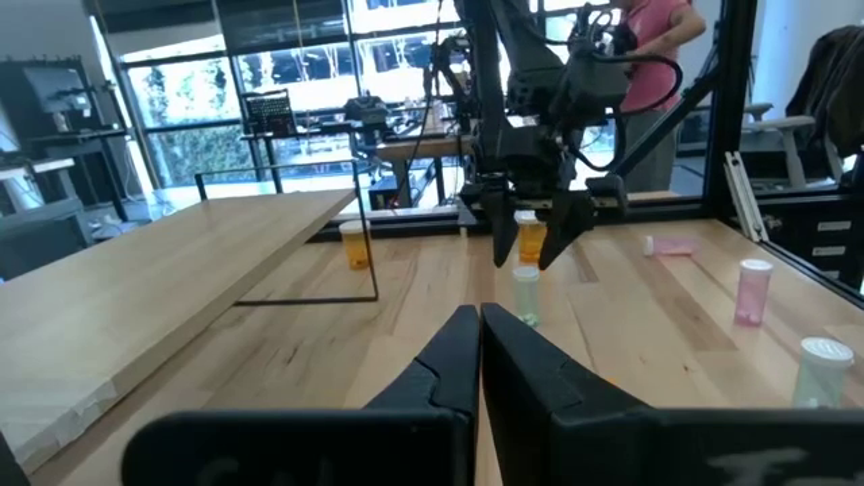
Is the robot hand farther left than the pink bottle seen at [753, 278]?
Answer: yes
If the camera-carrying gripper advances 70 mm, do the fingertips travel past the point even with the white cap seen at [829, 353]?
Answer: no
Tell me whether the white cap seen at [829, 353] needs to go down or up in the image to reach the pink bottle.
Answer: up
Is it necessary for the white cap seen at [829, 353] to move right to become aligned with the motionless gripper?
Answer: no
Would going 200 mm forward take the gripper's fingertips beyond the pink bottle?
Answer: no
